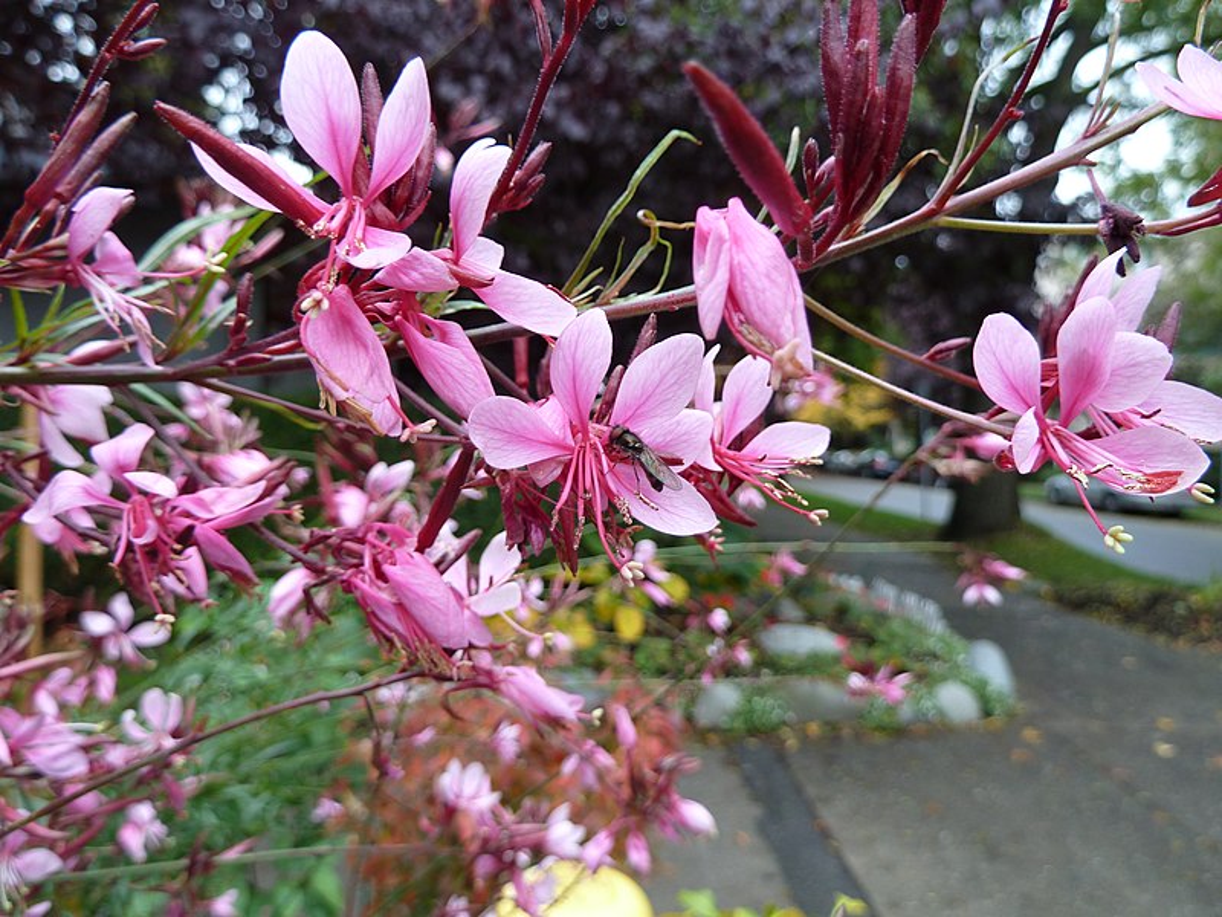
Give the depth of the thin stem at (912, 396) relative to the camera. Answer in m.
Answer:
About 0.148 m
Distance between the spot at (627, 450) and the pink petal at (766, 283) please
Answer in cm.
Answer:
About 2.7 cm
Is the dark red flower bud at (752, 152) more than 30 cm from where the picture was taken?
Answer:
No
